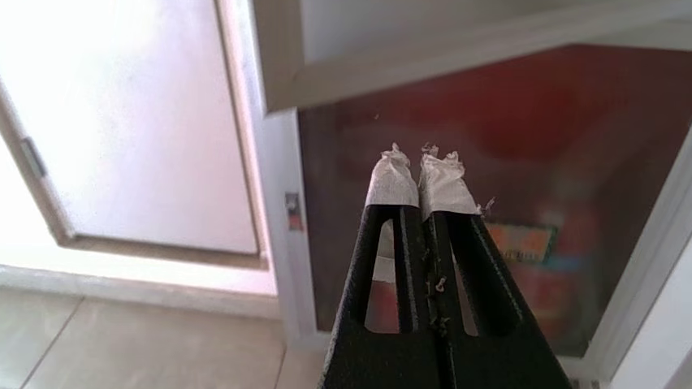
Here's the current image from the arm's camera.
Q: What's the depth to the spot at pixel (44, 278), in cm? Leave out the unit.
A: 147.9
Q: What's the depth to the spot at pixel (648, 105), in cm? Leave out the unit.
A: 68.0
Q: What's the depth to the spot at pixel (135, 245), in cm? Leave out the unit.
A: 138.6
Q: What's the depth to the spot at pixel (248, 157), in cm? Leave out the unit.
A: 113.9
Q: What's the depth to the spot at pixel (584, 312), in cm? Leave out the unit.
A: 94.9
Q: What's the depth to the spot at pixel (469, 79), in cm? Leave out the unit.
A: 70.3
